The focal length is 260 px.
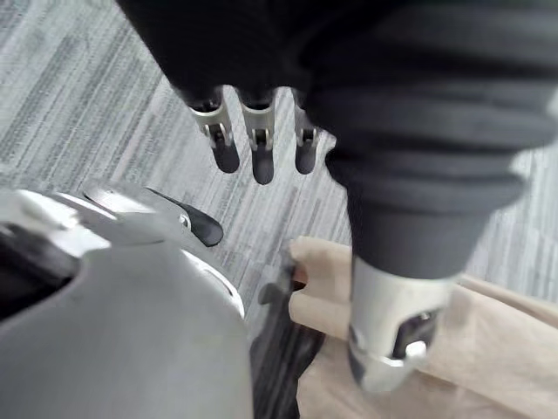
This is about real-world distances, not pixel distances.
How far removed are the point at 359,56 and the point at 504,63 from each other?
0.02 meters

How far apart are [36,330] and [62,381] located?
0.02 meters

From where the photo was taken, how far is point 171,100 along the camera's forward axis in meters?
0.56

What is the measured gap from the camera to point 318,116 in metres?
0.06

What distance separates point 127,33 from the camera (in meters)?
0.55

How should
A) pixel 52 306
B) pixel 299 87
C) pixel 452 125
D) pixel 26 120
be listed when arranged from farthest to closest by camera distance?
pixel 26 120 > pixel 52 306 > pixel 299 87 > pixel 452 125

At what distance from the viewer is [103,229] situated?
6.46 inches

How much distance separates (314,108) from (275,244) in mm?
563

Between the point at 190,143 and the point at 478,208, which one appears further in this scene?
the point at 190,143

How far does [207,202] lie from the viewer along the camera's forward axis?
0.57 metres

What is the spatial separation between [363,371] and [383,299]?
42mm

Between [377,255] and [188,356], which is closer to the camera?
[377,255]

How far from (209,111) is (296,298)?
15.12 inches

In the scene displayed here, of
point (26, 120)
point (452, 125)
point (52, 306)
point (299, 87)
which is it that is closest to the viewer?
point (452, 125)

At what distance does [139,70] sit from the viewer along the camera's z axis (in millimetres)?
548

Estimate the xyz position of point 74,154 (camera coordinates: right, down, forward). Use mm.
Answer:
(-393, -117, 489)

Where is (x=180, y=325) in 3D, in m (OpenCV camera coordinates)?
(-0.049, 0.049, 0.121)

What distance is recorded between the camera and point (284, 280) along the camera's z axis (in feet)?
2.02

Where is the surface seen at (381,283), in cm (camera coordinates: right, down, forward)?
(2.9, 2.0, 8.1)

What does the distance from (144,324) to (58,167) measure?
0.53 m

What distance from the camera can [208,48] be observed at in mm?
68

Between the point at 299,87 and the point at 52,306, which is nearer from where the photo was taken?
the point at 299,87

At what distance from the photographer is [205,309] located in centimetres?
14.9
